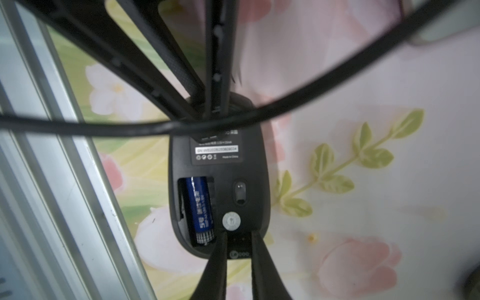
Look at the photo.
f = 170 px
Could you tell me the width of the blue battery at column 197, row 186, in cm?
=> 1.1
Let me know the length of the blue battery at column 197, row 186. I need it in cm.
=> 3.9
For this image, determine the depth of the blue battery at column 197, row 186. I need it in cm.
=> 9.6
